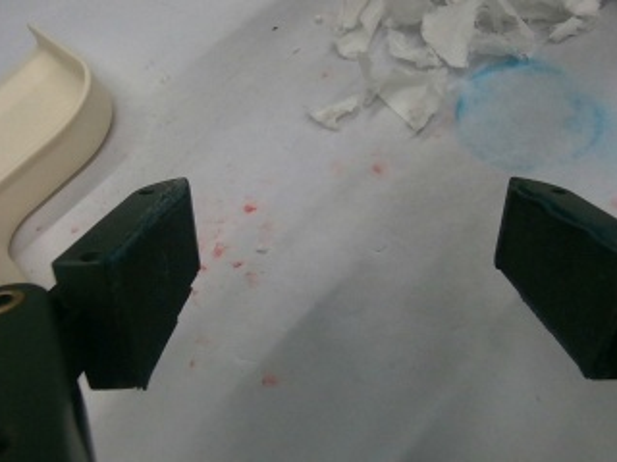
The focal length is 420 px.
camera-to-point (143, 316) distance ... 79 mm
more distant: point (39, 201) or point (590, 320) ... point (39, 201)
point (606, 124)/point (436, 393) closer to camera ... point (436, 393)
